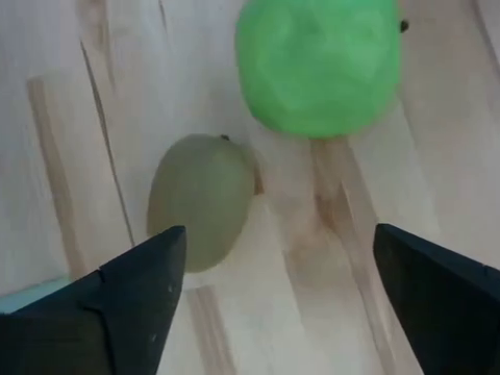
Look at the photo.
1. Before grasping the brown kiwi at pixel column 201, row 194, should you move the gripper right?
No
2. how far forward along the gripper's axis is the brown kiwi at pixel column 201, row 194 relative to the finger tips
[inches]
2.2 in ahead.
